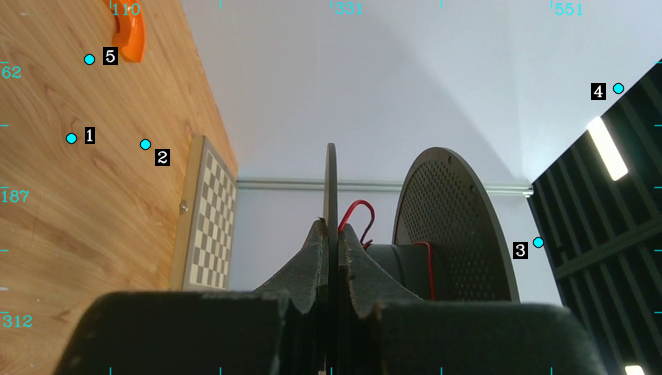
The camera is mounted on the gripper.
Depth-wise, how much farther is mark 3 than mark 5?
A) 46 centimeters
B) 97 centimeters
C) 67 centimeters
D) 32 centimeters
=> C
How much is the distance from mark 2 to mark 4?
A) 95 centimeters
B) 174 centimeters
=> A
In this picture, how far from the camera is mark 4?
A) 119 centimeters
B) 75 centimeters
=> B
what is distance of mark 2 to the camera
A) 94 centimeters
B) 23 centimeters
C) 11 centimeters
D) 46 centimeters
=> D
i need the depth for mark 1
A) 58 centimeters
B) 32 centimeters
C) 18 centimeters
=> B
